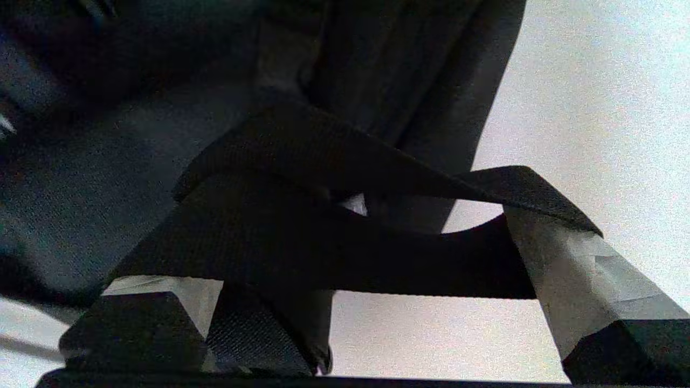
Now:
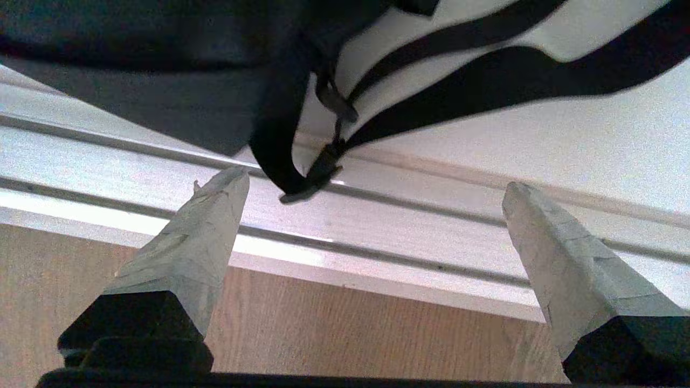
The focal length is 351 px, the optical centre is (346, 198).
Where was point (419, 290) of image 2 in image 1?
out of view
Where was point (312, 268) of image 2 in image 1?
out of view
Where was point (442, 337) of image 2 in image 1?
out of view
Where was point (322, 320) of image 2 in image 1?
out of view
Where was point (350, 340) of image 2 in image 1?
out of view
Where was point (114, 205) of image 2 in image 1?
out of view
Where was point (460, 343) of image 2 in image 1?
out of view
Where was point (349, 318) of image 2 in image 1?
out of view
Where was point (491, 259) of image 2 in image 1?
out of view
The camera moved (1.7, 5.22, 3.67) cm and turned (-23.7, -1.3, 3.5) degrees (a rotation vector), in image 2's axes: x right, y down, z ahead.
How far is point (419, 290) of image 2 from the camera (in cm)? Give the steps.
Match in image 1: out of view, so can't triangulate
Estimated depth ≈ 26.1 cm
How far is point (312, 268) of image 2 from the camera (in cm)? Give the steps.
Match in image 1: out of view, so can't triangulate
Estimated depth ≈ 25.1 cm
